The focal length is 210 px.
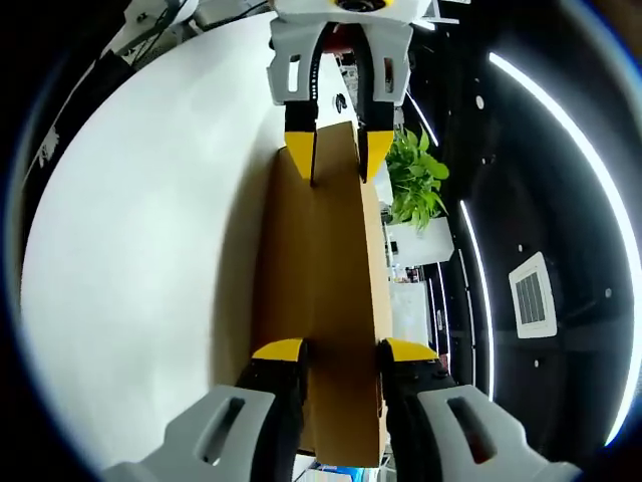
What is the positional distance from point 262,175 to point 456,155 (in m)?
4.524

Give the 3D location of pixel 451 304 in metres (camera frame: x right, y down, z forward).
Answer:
(3.039, 1.584, 4.816)

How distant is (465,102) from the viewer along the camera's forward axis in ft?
8.314

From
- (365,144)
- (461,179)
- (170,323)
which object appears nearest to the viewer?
(170,323)

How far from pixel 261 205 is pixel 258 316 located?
10.3 cm

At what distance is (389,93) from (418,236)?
18.626ft

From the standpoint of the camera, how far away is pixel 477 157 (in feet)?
9.143

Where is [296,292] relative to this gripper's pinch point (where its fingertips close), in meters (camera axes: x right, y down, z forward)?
(-0.037, -0.024, 0.006)

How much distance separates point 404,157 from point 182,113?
0.688 meters

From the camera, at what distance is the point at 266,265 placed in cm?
15.6

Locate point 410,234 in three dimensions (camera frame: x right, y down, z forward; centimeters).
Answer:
(199.2, -26.9, 542.1)

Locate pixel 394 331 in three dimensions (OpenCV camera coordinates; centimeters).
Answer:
(32.5, 48.6, 107.6)

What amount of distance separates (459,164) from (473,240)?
1.542 metres

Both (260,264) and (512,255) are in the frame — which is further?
(512,255)

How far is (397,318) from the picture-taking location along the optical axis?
1106 millimetres

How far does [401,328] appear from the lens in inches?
42.65

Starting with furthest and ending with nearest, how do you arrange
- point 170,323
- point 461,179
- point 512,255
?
point 461,179
point 512,255
point 170,323

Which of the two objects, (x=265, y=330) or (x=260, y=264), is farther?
(x=260, y=264)

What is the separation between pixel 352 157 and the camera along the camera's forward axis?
175mm

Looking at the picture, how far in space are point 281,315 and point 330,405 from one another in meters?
0.066

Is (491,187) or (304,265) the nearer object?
(304,265)

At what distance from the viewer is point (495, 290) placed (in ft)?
9.257

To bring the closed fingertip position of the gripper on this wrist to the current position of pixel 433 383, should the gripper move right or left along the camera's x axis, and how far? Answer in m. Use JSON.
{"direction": "right", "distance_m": 0.024}

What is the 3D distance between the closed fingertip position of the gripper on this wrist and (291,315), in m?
0.041

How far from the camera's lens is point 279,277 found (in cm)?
14.5

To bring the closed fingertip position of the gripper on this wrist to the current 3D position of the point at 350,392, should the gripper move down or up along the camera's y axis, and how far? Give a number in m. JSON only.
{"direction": "down", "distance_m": 0.024}

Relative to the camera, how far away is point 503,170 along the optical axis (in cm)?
218.3
